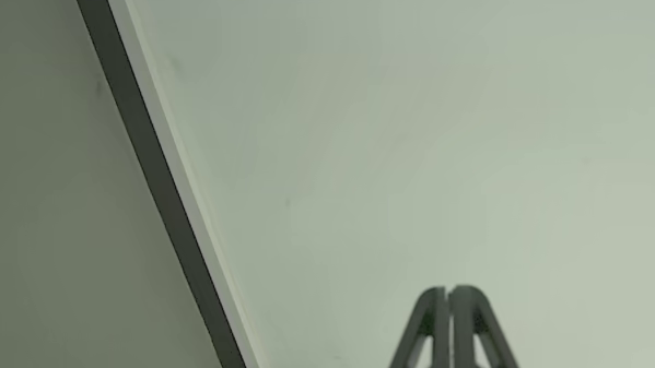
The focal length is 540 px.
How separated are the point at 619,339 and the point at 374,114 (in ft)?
1.656

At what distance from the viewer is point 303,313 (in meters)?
0.868

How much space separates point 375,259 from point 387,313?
3.93 inches

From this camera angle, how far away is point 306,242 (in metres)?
0.816

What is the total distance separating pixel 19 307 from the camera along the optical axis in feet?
2.024

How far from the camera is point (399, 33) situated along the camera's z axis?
672 millimetres

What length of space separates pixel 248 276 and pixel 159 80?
30.8cm

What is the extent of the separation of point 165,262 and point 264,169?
0.713 feet

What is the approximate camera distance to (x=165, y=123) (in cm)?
79.0

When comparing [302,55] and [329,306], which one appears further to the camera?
[329,306]

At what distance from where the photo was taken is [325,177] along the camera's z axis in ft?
2.520

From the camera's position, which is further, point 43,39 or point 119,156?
point 119,156

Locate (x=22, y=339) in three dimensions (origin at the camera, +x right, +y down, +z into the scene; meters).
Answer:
(-0.320, 0.167, 0.611)

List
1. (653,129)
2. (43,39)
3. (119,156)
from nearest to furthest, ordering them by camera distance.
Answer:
1. (653,129)
2. (43,39)
3. (119,156)

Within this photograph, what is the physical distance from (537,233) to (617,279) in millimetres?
142

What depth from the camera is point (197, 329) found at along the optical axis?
900 mm

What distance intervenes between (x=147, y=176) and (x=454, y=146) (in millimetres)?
444

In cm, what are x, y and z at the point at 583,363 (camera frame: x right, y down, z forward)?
(40.5, 28.4, 76.6)

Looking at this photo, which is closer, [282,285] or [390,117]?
[390,117]

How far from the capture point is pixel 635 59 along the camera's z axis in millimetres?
603

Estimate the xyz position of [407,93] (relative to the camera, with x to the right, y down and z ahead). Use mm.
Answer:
(103, -116, 695)

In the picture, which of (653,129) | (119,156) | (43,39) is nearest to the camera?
(653,129)

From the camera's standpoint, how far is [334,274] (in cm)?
82.4
